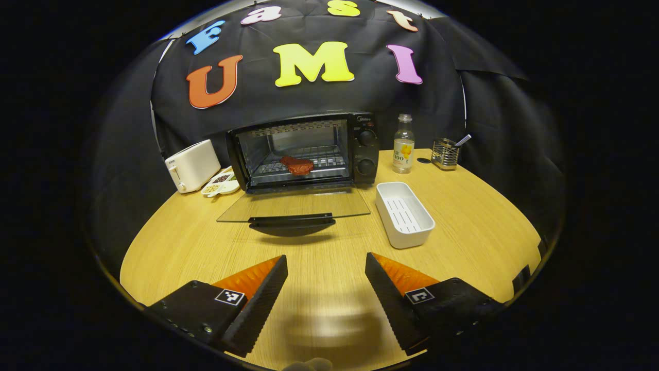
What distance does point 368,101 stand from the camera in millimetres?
601

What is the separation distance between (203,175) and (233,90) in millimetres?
438

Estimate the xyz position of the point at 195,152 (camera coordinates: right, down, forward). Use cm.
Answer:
(-48.2, -15.2, 43.8)

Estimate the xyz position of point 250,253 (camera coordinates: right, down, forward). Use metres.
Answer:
(-0.131, 0.122, 0.238)

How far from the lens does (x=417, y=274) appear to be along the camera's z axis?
9.2 centimetres

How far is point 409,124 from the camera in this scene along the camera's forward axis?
0.369m

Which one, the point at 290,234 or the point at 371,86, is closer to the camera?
the point at 290,234

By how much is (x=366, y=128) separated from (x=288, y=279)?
13.06 inches

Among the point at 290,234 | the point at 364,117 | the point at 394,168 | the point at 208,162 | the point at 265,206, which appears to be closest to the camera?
the point at 290,234

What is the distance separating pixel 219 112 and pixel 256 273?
0.772 m

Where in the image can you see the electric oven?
(304, 150)

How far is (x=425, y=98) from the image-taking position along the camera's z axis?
0.585m

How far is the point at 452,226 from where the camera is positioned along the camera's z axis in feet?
0.793

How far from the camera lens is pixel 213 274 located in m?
0.187

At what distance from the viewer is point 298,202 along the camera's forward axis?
36.2 cm

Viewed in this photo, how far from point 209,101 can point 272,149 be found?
457 millimetres

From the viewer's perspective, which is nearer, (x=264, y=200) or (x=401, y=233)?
(x=401, y=233)

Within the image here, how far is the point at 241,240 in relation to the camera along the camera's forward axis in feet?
0.866
